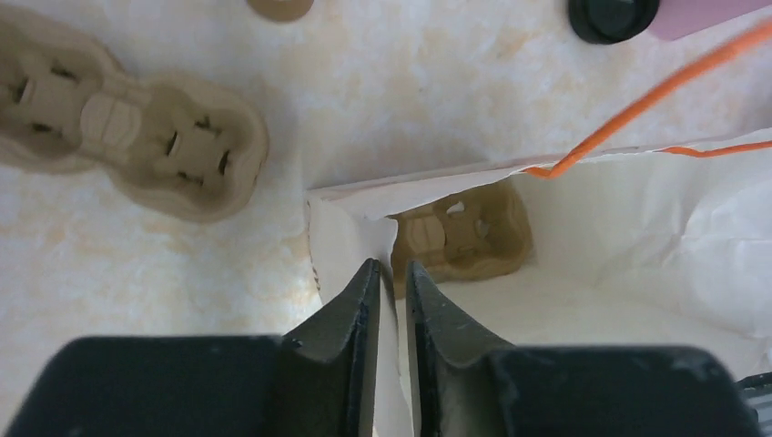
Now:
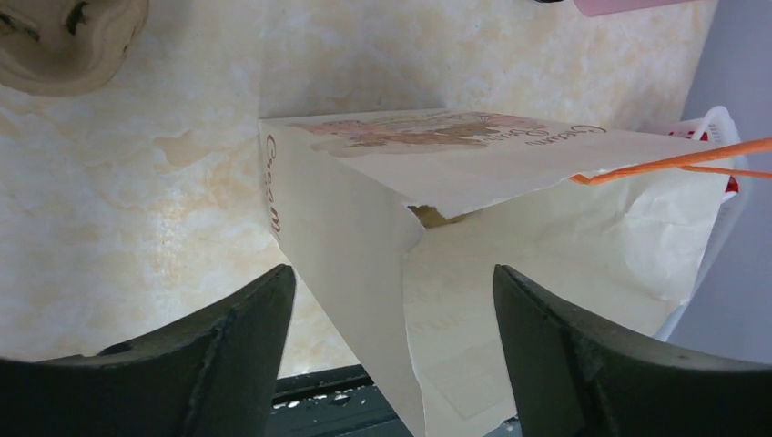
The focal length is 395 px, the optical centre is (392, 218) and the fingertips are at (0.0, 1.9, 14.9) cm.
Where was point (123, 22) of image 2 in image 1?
[253, 159]
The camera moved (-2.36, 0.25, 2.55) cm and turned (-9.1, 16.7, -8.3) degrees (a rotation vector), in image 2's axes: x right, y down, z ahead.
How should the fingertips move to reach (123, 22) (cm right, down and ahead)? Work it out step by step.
Match in image 1: (253, 159)
Lens distortion: small, but the parallax is too slight for a reliable depth
Depth ≈ 22.9 cm
Right of the camera ≈ -15.9 cm
Down from the camera ≈ -11.6 cm
From the fingertips = (right, down, depth) − fingertips = (-15.9, -11.6, 22.9) − (0.0, 1.9, 14.9) = (-15.9, -13.5, 8.0) cm
If I closed now, would that point be between the fingertips? no
